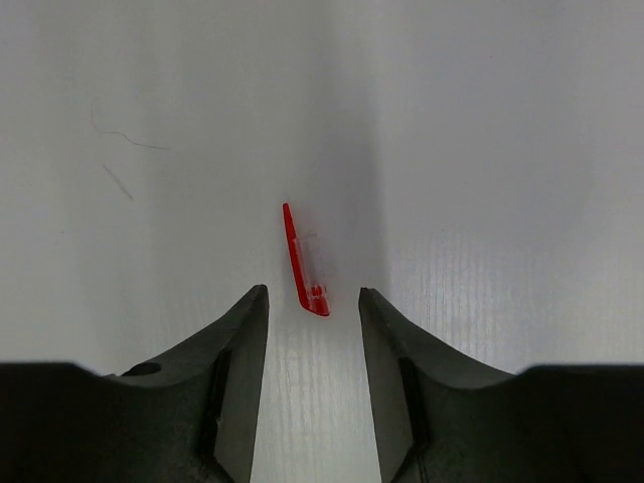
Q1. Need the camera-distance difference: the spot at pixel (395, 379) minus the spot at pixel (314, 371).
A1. -9.5 cm

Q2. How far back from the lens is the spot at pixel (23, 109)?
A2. 18.0 cm

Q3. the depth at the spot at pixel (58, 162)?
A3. 18.2 cm

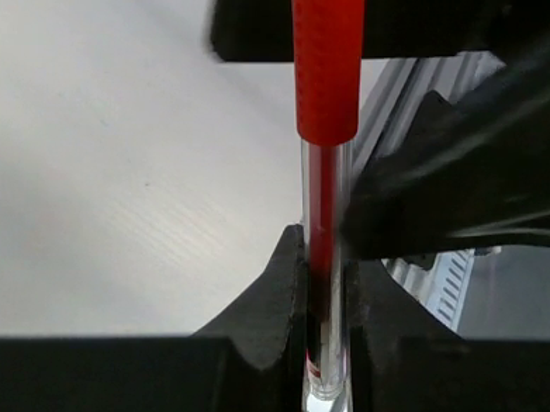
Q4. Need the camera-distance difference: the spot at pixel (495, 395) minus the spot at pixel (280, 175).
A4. -39.4 cm

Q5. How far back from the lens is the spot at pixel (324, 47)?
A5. 7.8 cm

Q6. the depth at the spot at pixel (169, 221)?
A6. 36.5 cm

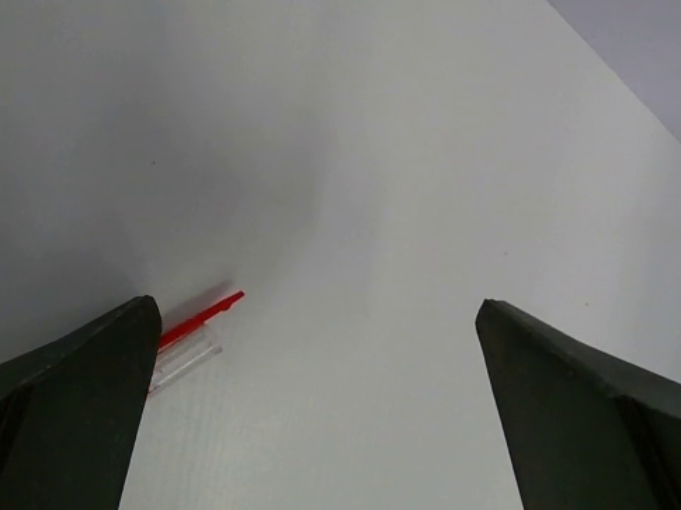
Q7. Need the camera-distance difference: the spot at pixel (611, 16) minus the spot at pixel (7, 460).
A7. 19.1 cm

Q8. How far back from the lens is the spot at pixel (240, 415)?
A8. 17.9 cm

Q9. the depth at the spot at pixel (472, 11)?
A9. 23.0 cm

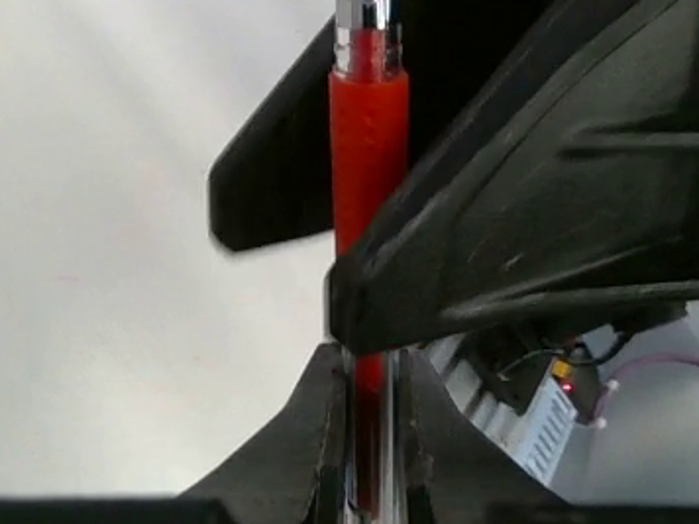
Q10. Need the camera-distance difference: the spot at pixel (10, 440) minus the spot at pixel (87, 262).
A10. -5.6 cm

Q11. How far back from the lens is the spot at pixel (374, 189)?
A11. 10.3 cm

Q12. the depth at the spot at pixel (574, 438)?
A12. 59.1 cm

